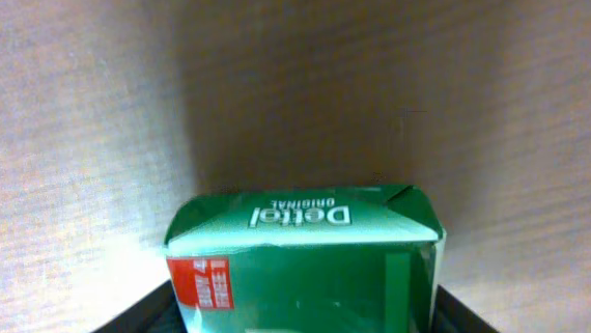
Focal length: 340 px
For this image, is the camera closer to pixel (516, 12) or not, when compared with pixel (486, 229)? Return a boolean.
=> True
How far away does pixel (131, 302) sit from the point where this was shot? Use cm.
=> 10.4 cm
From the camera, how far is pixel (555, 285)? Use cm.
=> 9.6 cm
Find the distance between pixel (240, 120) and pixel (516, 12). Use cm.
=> 6.4 cm
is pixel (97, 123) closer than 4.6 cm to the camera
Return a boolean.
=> False
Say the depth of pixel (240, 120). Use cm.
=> 8.1 cm
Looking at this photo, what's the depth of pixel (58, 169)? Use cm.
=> 8.8 cm
